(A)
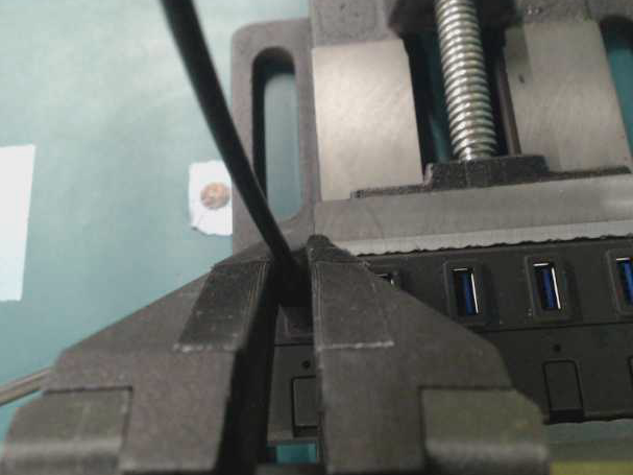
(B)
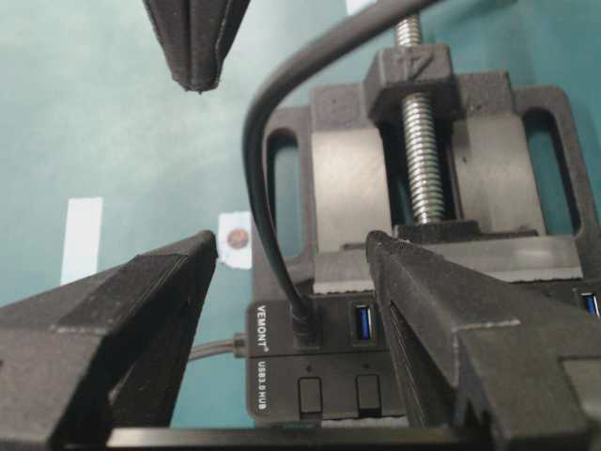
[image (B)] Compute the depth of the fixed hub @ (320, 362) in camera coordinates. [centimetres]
Approximately 22.1 centimeters.

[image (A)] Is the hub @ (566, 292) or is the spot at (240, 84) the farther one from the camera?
The spot at (240, 84), by depth.

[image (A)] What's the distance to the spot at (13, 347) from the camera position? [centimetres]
23.5 centimeters.

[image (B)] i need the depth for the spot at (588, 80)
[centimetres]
Its depth is about 32.2 centimeters.

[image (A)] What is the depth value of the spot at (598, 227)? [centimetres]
Its depth is about 18.0 centimeters.

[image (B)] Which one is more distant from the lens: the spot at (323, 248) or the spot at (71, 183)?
I think the spot at (71, 183).

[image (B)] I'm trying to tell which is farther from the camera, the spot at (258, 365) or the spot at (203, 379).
The spot at (203, 379), I'd say.

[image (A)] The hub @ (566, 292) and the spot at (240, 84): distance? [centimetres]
Best guess: 14.6 centimeters.

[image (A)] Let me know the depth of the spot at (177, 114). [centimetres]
Around 26.5 centimeters.

